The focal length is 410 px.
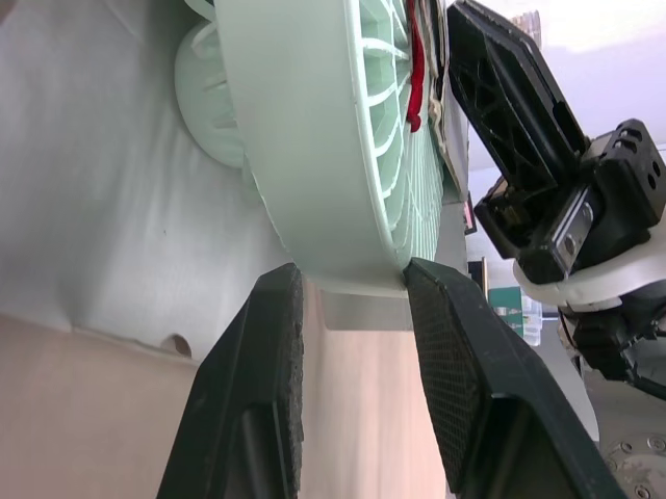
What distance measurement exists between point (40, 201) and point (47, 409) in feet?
0.159

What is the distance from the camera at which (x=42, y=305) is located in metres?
0.094

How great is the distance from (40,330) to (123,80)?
0.235ft

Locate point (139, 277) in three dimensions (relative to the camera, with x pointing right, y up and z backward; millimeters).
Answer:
(-56, -7, -119)

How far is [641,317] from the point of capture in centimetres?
16.0

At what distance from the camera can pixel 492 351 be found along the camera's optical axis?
0.202 ft

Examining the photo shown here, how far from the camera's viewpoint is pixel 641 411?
0.599ft

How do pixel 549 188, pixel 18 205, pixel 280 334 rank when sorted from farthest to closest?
pixel 549 188, pixel 18 205, pixel 280 334

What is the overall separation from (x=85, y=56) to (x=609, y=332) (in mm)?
201

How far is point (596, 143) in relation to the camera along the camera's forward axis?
0.516 ft

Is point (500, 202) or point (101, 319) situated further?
point (500, 202)

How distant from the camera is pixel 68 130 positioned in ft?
0.330

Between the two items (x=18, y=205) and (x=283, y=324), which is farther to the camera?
(x=18, y=205)

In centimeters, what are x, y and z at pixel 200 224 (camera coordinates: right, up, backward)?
(-4.7, 1.0, -14.5)

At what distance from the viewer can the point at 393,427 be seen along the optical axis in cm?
36.0

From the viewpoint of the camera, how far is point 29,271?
0.301 feet

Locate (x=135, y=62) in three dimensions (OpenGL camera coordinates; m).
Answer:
(-0.059, 0.057, -0.121)

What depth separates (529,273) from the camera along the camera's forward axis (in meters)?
0.134

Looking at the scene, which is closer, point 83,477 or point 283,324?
point 283,324

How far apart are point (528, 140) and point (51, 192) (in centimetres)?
15.4

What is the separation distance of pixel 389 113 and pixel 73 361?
96 millimetres

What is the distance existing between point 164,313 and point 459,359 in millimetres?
96

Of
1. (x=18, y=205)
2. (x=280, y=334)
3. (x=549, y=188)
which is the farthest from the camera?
(x=549, y=188)
